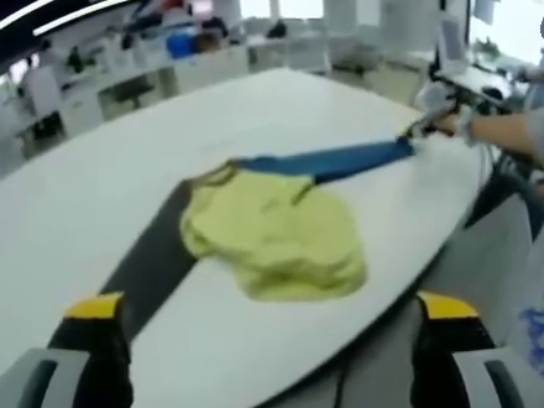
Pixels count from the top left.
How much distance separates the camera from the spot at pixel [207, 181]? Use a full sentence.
The distance from the camera to the spot at pixel [207, 181] comes out to 56 centimetres.

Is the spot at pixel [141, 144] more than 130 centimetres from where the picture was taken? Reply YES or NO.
NO.

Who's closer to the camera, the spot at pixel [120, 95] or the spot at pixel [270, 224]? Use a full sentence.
Of the spot at pixel [270, 224] and the spot at pixel [120, 95], the one nearer the lens is the spot at pixel [270, 224].

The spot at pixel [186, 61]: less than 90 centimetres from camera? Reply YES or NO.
NO.

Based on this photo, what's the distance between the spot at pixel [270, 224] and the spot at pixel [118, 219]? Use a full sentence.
A string stretched from the spot at pixel [270, 224] to the spot at pixel [118, 219] would measure 33 centimetres.

